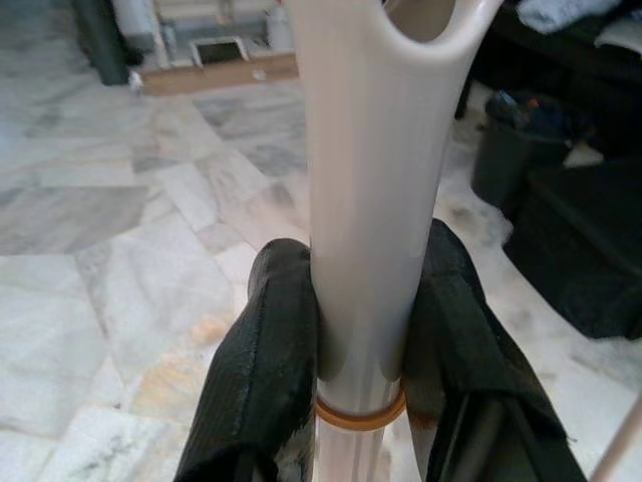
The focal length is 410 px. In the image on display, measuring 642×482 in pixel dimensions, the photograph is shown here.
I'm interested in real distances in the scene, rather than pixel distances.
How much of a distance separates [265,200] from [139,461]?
2.420 feet

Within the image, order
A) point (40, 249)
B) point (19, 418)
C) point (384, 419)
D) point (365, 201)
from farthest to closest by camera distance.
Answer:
point (40, 249)
point (19, 418)
point (384, 419)
point (365, 201)

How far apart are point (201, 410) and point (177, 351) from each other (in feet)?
2.942

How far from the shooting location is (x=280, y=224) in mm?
1164

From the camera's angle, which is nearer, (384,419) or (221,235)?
(384,419)

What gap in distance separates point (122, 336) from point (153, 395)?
0.165 m

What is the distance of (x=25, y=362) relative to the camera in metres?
0.854

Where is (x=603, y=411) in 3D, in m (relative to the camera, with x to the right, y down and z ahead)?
(0.559, 0.344, 0.819)

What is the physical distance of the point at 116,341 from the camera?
0.889 meters

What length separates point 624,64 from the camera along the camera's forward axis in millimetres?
1018

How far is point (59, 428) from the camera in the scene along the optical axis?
77.1cm

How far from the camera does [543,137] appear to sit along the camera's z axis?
1.077 m

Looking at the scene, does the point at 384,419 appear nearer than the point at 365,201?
No

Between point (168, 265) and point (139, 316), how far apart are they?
0.511ft

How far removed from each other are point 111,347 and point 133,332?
52 mm

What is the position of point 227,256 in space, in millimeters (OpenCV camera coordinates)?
(-256, 44, 1070)

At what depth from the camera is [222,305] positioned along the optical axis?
37.91 inches

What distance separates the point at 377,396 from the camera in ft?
0.299

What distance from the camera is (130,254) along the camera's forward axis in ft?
3.494

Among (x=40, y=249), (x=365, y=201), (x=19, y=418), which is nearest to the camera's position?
(x=365, y=201)

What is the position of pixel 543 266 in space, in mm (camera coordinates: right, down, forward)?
(525, 65, 981)

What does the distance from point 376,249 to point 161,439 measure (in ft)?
2.790

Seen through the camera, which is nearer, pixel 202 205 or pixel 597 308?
pixel 597 308
